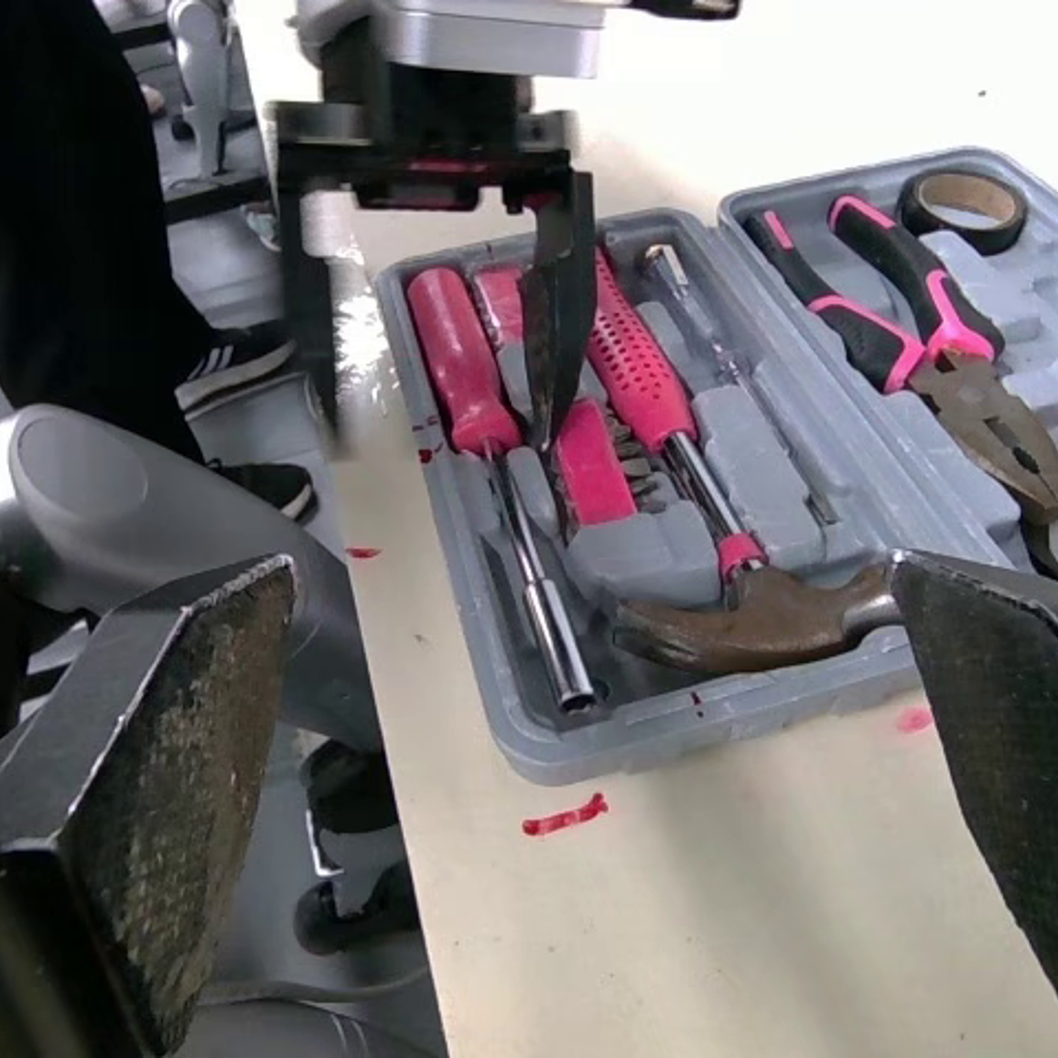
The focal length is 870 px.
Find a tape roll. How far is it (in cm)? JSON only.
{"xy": [942, 199], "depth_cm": 31.4}
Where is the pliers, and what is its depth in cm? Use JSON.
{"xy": [942, 364], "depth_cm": 25.8}
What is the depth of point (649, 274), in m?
0.30
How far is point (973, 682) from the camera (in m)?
0.08
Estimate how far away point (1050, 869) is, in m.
0.07
